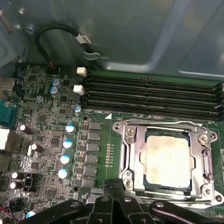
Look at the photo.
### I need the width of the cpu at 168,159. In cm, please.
4.4 cm

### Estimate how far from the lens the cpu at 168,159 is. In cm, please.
16.5 cm

